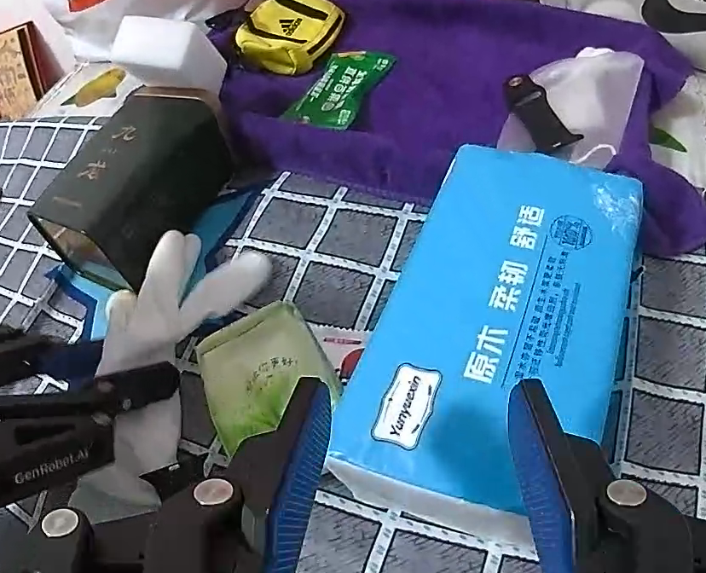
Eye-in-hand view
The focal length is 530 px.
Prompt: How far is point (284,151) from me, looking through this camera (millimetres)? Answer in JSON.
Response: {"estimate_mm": 315}

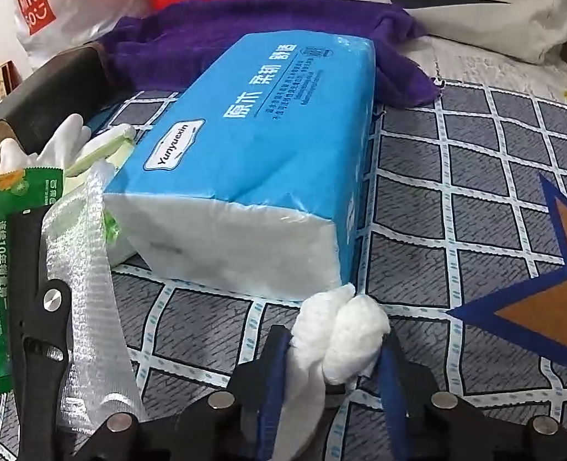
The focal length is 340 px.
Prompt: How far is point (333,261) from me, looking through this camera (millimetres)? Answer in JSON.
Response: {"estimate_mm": 108}

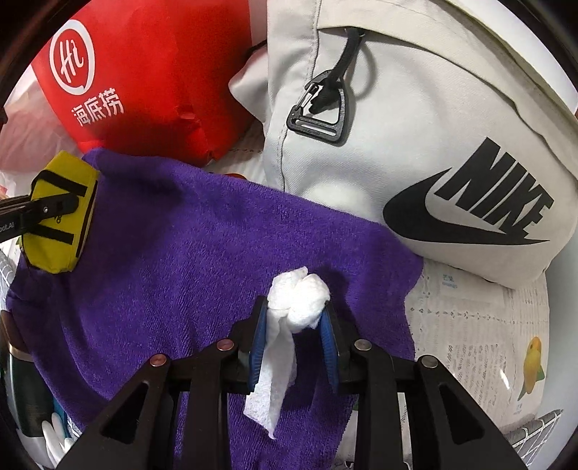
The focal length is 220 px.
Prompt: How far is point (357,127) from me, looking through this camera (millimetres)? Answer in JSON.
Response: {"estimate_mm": 93}

